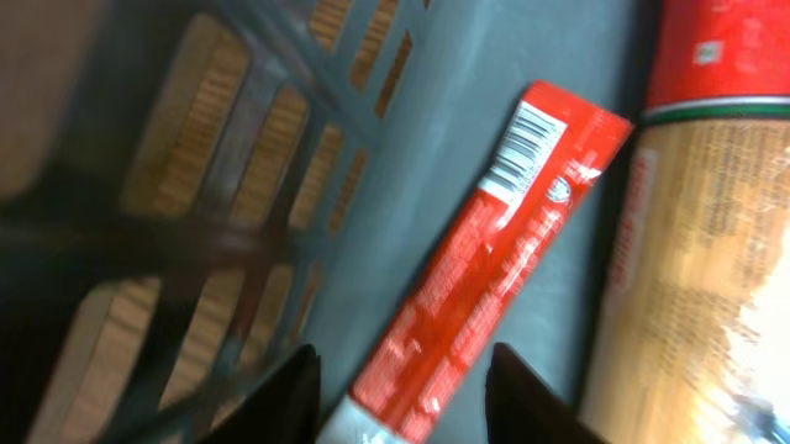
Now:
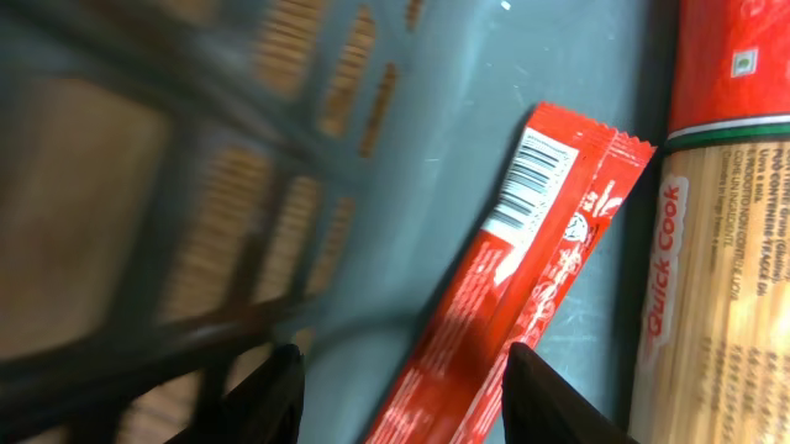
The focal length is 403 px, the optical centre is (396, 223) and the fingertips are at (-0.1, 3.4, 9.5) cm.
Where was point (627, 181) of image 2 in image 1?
[606, 153]
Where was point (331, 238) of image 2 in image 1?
[344, 192]
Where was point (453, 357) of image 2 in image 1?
[447, 299]
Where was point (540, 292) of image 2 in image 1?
[526, 246]
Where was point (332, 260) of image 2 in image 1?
[342, 215]
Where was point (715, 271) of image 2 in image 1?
[671, 229]
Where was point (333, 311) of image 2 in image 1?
[342, 257]
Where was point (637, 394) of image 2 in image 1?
[600, 333]
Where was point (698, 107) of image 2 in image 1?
[669, 89]
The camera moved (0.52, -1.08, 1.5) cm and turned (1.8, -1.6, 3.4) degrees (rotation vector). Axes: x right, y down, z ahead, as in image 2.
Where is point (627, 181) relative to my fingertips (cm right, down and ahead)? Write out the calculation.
Same point in image 1: (606, 153)
Lens distortion: small
Without the rotation = (606, 153) rotated by (-1.8, 1.6, -3.4) degrees = (615, 152)
Disparity in y = 152 − 181 = -29 px
Pixels from centre = 152 − 223 = -71 px
Depth = (focal length × move down − pixels from centre × move ahead) ÷ disparity = (403 × (-1.08) − (-71) × 1.5) ÷ (-29) = (-435.24 − (-106.5)) ÷ (-29) = -328.74 ÷ (-29) = 11.3 cm
Right of the camera = (x − centre x) × depth ÷ focal length = (627 − 396) × 11.3 ÷ 403 = 6.5 cm
Down from the camera = (y − centre y) × depth ÷ focal length = (181 − 223) × 11.3 ÷ 403 = -1.2 cm
Offset = (right, down, depth) − fingertips = (6.5, -1.2, 11.3) − (-0.1, 3.4, 9.5) = (6.6, -4.6, 1.8) cm
Between the fingers? no
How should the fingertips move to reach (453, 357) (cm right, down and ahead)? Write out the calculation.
Same point in image 1: (447, 299)
Lens distortion: small
Without the rotation = (447, 299) rotated by (-1.8, 1.6, -3.4) degrees = (464, 309)
Disparity in y = 309 − 357 = -48 px
Pixels from centre = 309 − 223 = 86 px
Depth = (focal length × move down − pixels from centre × move ahead) ÷ disparity = (403 × (-1.08) − 86 × 1.5) ÷ (-48) = (-435.24 − 129) ÷ (-48) = -564.24 ÷ (-48) = 11.8 cm
Right of the camera = (x − centre x) × depth ÷ focal length = (453 − 396) × 11.8 ÷ 403 = 1.7 cm
Down from the camera = (y − centre y) × depth ÷ focal length = (357 − 223) × 11.8 ÷ 403 = 3.9 cm
Offset = (right, down, depth) − fingertips = (1.7, 3.9, 11.8) − (-0.1, 3.4, 9.5) = (1.8, 0.5, 2.3) cm
Between the fingers? no
